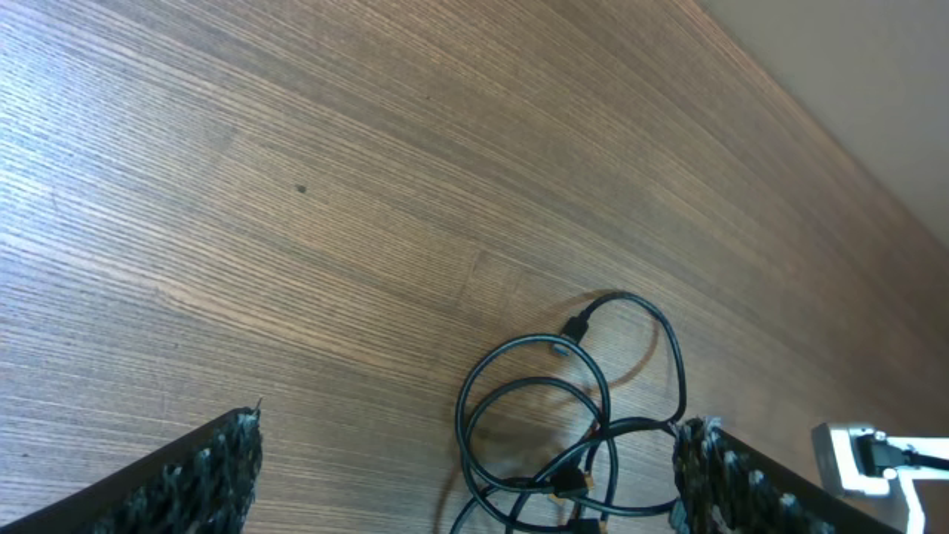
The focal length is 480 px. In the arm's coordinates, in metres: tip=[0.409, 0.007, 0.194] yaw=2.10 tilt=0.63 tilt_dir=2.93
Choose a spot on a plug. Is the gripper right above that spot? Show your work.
Plug: at (574, 328)
Spot straight below the gripper: (317, 321)
Offset right in the image ≈ 0.187 m
Offset up in the image ≈ -0.012 m
Image right, in the arm's axes = (cos(yaw), sin(yaw)) = (cos(2.10), sin(2.10)) = (-0.505, 0.863)
Image up, in the arm's axes = (-sin(yaw), cos(yaw)) = (-0.863, -0.505)
Move = offset right × image right + offset up × image up = 0.187 × (-0.505, 0.863) + (-0.012) × (-0.863, -0.505) = (-0.084, 0.167) m
Goal = tip + move = (0.409, 0.007) + (-0.084, 0.167) = (0.325, 0.174) m
Distance to move = √((-0.084)² + 0.167²) = 0.187 m
Lined up (within 0.02 m)? 0.187 ≥ 0.02, so no
